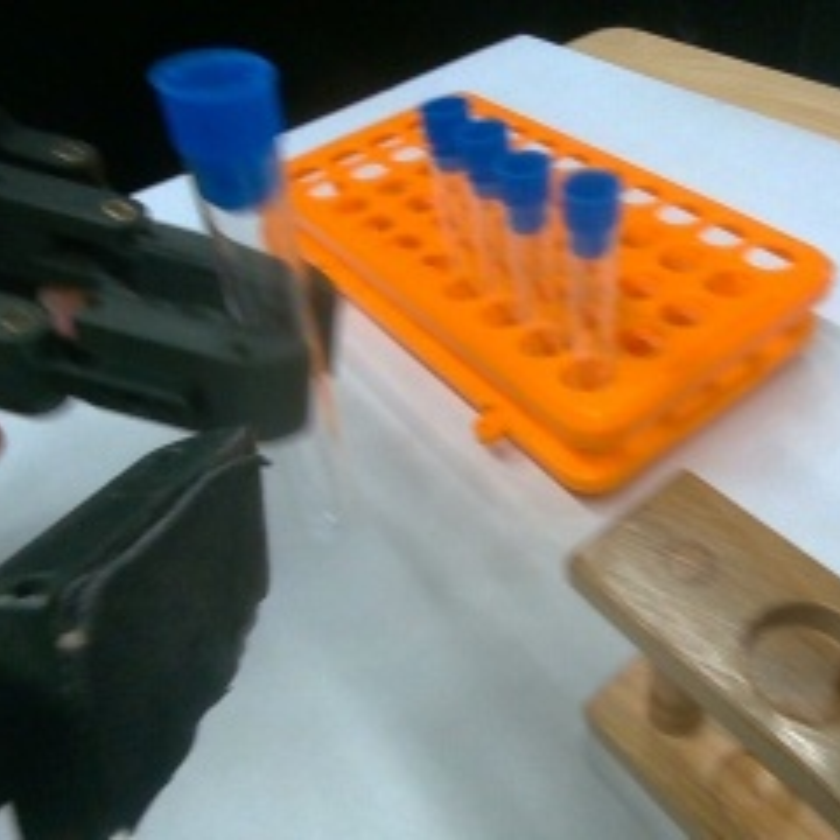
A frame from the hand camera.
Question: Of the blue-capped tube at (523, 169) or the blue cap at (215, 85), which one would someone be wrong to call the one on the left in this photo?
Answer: the blue-capped tube

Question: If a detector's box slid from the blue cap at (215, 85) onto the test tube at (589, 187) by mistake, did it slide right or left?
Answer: right

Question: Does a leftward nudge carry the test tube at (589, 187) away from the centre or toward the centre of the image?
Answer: toward the centre

